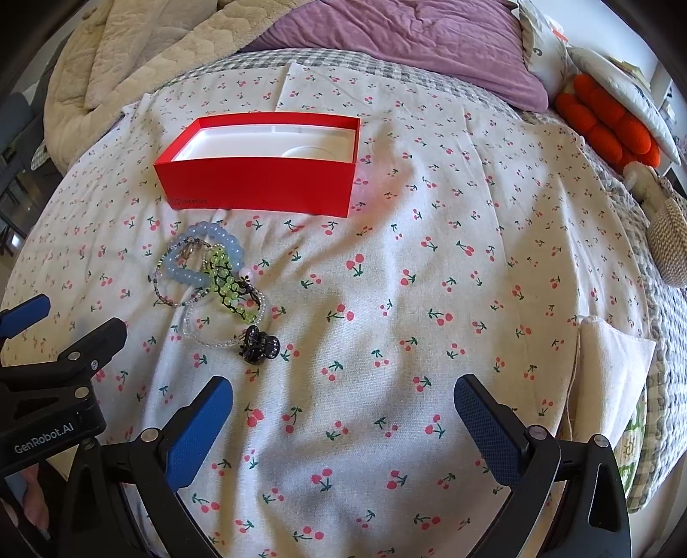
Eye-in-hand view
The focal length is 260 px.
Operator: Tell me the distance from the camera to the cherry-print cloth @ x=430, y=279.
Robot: around 20.3cm
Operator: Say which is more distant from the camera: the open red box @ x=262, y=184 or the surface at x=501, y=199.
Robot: the surface at x=501, y=199
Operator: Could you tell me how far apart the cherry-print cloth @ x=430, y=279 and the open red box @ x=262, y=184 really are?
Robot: around 15.5cm
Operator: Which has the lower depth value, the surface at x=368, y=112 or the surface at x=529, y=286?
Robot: the surface at x=529, y=286
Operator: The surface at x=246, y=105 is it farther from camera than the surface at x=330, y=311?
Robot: yes
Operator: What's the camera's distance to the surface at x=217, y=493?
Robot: around 12.0cm
